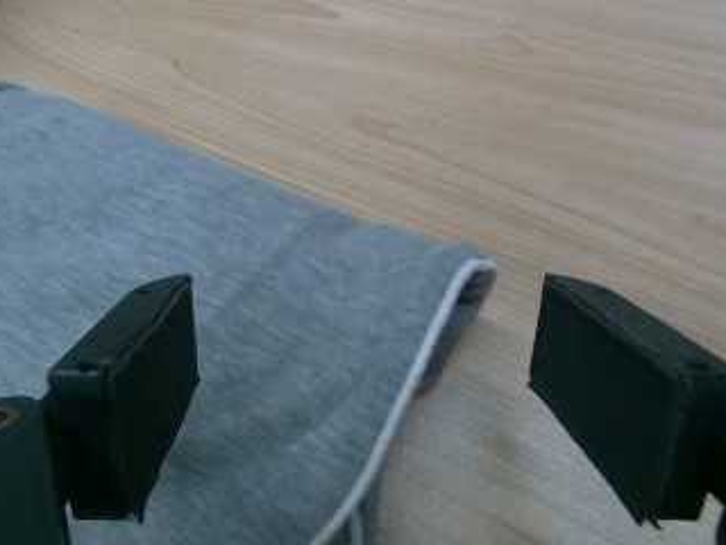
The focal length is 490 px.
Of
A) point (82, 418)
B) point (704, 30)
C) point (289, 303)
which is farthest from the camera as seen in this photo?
point (704, 30)

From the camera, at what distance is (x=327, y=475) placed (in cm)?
8.5

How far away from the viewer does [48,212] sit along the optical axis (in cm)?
13.0

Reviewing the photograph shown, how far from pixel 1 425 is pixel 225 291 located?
0.063 meters

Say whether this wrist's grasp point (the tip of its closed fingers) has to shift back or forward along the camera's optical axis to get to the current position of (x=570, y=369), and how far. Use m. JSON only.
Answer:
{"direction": "back", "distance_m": 0.024}

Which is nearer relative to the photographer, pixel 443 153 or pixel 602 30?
pixel 443 153

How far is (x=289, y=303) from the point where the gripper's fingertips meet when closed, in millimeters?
18

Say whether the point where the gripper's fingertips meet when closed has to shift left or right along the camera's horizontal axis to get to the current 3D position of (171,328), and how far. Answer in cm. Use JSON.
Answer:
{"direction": "left", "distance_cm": 3.2}

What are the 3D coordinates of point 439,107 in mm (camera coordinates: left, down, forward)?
(-28, -62, 187)

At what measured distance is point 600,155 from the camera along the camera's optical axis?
172 millimetres

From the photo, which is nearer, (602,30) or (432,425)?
(432,425)

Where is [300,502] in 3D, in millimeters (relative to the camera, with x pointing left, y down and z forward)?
(11, 39, 83)

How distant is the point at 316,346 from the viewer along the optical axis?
0.100 metres

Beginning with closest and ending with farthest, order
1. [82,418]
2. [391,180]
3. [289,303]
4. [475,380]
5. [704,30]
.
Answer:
[82,418]
[289,303]
[475,380]
[391,180]
[704,30]

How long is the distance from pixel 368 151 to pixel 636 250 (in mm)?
92

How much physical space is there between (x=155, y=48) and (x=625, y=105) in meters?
0.196

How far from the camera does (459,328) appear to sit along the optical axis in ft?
0.478

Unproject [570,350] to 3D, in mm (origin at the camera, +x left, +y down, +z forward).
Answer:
(-36, 14, 89)

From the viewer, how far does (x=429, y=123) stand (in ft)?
0.604

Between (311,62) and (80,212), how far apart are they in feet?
0.386

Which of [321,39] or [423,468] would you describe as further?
[321,39]

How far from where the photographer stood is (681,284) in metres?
0.150

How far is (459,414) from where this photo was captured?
0.136 metres

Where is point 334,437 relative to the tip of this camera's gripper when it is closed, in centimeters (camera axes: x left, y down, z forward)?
(0.5, 2.2, -2.3)

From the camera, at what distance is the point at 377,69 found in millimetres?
199

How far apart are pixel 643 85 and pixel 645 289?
83 millimetres

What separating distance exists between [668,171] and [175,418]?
0.548ft
